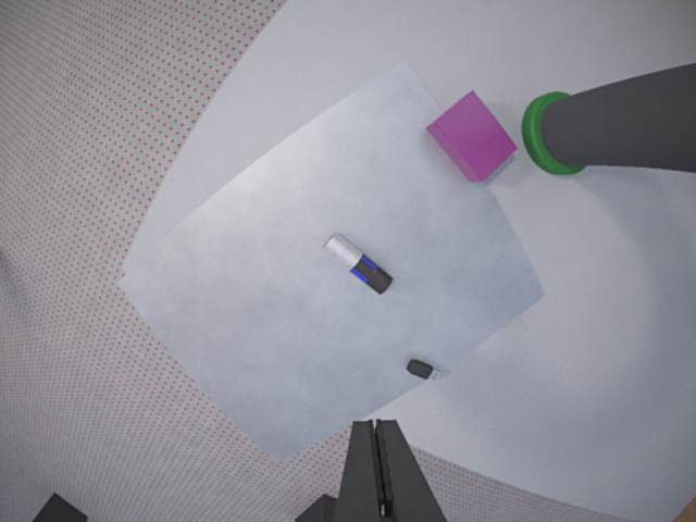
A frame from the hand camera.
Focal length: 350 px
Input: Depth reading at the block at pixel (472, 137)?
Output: 284 mm
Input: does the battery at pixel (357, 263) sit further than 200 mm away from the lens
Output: yes
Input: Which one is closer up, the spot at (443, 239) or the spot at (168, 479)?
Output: the spot at (443, 239)
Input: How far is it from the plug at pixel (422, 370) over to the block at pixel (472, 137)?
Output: 238 mm
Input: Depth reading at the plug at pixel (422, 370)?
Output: 356 mm
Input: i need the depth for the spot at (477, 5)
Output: 286 mm
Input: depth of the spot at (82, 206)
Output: 1018 mm
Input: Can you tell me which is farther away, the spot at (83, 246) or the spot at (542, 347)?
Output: the spot at (83, 246)
